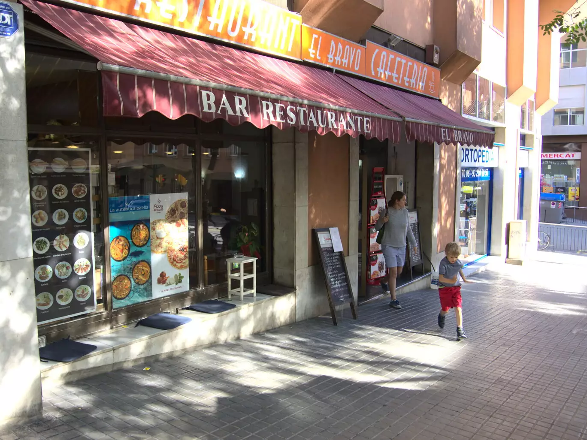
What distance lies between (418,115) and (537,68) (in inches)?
513

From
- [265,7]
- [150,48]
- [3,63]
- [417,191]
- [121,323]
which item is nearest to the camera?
[3,63]

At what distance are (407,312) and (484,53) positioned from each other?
8.99m

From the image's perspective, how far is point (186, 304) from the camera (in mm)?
6795

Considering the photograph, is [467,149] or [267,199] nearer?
[267,199]

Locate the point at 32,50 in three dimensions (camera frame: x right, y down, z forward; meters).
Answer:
(-2.48, -1.61, 4.99)

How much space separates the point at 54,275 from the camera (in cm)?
538

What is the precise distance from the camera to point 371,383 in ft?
18.6

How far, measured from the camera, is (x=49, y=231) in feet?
17.5

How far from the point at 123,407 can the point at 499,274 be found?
38.7 ft

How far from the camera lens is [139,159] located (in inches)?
243

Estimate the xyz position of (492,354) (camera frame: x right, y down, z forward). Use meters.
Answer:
(2.54, 1.72, 6.93)

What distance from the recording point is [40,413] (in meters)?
4.26

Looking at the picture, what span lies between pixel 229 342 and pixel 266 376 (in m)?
1.13

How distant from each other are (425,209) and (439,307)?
301cm

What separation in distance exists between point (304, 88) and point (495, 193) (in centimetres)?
1191

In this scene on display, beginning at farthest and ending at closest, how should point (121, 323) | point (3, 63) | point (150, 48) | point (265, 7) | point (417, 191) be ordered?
point (417, 191)
point (265, 7)
point (121, 323)
point (150, 48)
point (3, 63)

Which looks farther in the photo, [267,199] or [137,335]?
[267,199]

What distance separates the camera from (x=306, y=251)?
7997 mm

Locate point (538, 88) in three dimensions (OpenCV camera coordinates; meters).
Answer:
(8.87, -4.76, 19.69)

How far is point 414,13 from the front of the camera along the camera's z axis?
11.4 m

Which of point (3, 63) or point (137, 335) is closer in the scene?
point (3, 63)

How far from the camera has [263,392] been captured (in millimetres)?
5188
